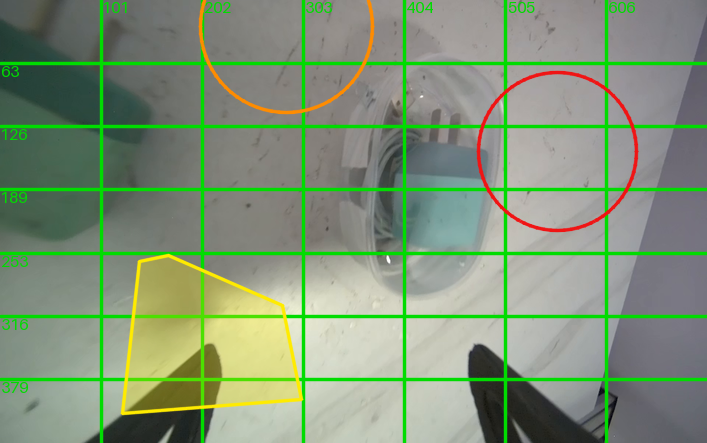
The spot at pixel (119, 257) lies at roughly 9.6 cm from the camera.
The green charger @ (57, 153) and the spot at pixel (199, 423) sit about 8.7 cm from each other.
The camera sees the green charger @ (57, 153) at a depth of 6.9 cm.
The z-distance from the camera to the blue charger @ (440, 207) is 11.4 cm.
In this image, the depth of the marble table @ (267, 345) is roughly 12.8 cm.
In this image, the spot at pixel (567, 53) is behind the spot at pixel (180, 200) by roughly 9.4 cm.
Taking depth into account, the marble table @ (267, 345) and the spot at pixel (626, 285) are 48.2 cm apart.
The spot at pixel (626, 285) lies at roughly 34.6 cm from the camera.
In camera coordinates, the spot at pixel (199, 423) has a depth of 8.3 cm.
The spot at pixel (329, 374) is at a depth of 14.9 cm.
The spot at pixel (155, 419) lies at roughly 6.5 cm from the camera.
